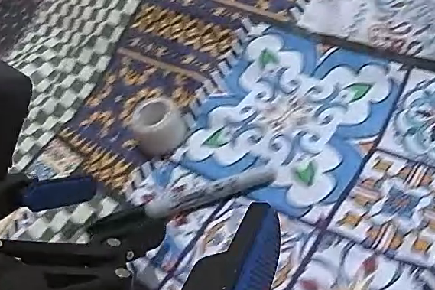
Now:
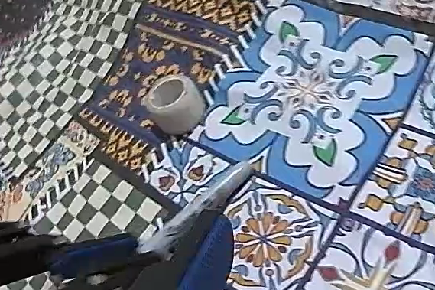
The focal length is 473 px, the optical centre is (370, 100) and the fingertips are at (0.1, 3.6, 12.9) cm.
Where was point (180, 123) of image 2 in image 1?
[162, 144]
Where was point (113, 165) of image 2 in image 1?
[95, 183]
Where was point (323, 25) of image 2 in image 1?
[301, 54]
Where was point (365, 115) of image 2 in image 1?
[341, 139]
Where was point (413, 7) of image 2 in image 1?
[387, 38]
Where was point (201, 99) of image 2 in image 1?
[182, 122]
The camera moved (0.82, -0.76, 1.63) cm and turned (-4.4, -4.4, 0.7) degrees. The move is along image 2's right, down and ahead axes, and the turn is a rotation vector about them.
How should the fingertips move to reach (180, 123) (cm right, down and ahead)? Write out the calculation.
Same point in image 1: (162, 144)
Lens distortion: too large to triangulate
Depth ≈ 29.5 cm
Right of the camera ≈ -12.6 cm
Down from the camera ≈ 1.5 cm
Offset = (right, down, depth) - fingertips = (-12.6, 1.5, 29.5) - (0.1, 3.6, 12.9) = (-12.7, -2.1, 16.6) cm
Would closing now pinch that exact spot? no
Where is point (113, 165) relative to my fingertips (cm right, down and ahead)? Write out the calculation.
Same point in image 1: (95, 183)
Lens distortion: too large to triangulate
Depth ≈ 29.3 cm
Right of the camera ≈ -17.9 cm
Down from the camera ≈ 4.5 cm
Offset = (right, down, depth) - fingertips = (-17.9, 4.5, 29.3) - (0.1, 3.6, 12.9) = (-18.0, 0.9, 16.4) cm
Would closing now pinch that exact spot? no
